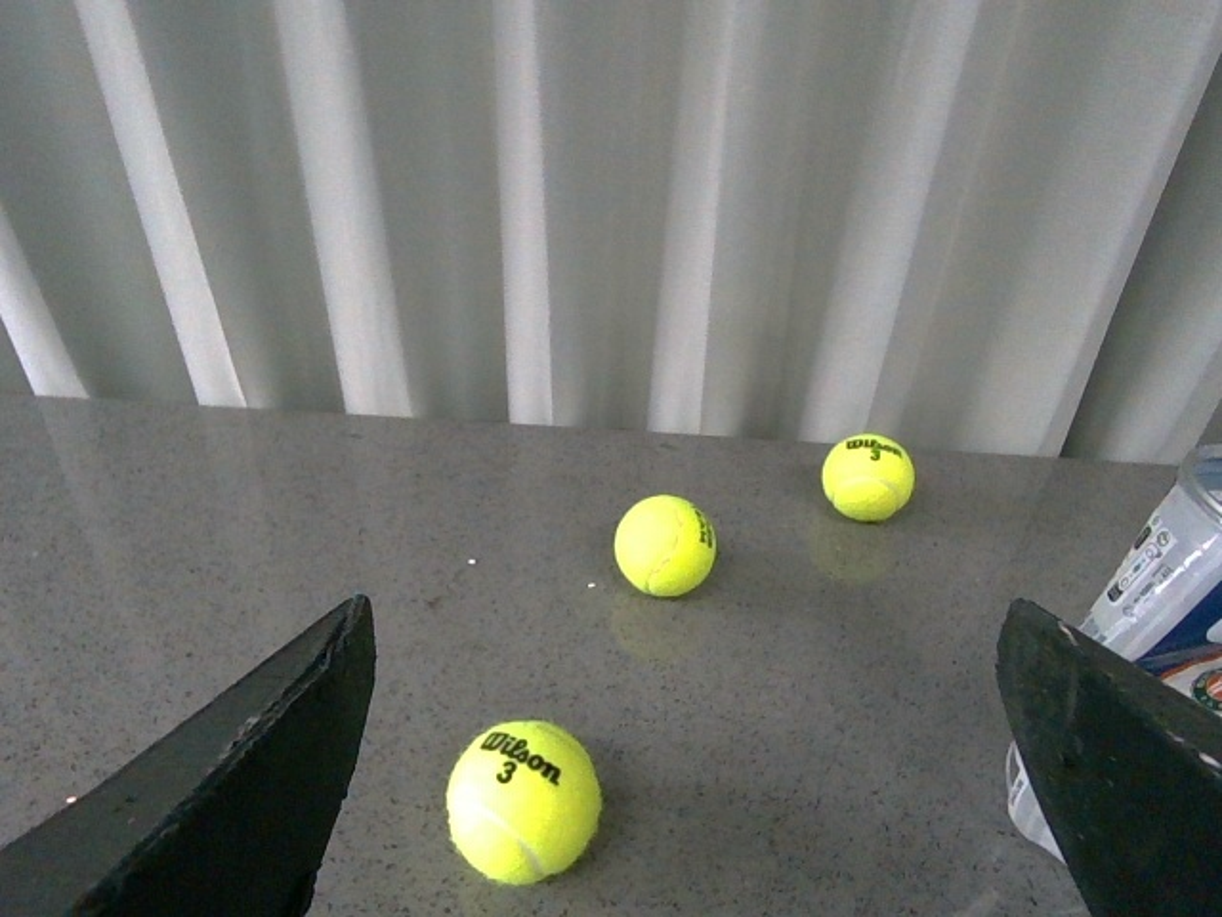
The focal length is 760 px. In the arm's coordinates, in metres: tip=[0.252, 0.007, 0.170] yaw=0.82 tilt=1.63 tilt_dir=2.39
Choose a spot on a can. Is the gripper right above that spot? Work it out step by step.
Can: pixel (1169, 583)
Where the gripper would land: below the picture
Error right in the picture ≈ 0.205 m
Error up in the picture ≈ 0.150 m
Picture right, in the arm's axes = (cos(yaw), sin(yaw)) = (cos(0.82), sin(0.82)) = (0.682, 0.731)
Picture up, in the arm's axes = (-sin(yaw), cos(yaw)) = (-0.731, 0.682)
Move = error right · picture right + error up · picture up = 0.205 · (0.682, 0.731) + 0.150 · (-0.731, 0.682) = (0.030, 0.252) m
New position = tip + move = (0.252, 0.007) + (0.030, 0.252) = (0.282, 0.259) m
Distance to move = √(0.030² + 0.252²) = 0.254 m
Lined up (within 0.02 m)? 0.254 ≥ 0.02, so no
